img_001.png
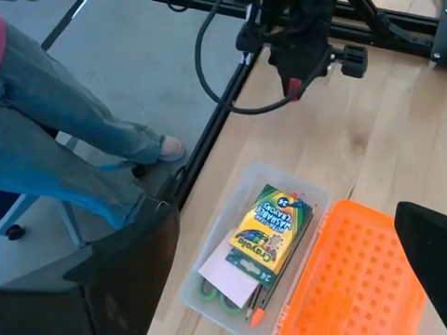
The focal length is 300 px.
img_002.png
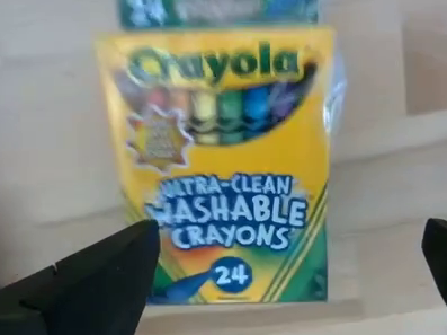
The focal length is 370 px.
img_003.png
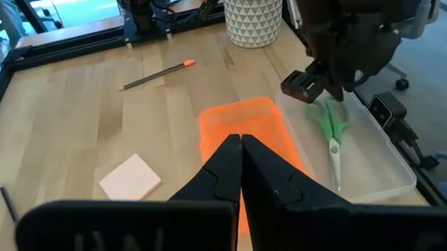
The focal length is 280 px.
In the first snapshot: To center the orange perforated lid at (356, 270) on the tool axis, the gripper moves 4.5 inches to the right and 8.5 inches down.
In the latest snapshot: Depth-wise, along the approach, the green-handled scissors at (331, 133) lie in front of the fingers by 12.2 inches.
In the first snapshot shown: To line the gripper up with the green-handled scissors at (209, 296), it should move 3.2 inches to the left and 9.8 inches down.
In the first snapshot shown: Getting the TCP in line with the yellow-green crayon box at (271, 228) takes 0.0 inches to the left and 6.2 inches down.
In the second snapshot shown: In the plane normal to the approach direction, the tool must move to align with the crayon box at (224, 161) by 0.8 inches to the left and 0.8 inches up.
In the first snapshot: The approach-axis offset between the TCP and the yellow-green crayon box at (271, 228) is 9.8 inches.
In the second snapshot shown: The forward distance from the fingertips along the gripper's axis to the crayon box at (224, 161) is 0.6 inches.
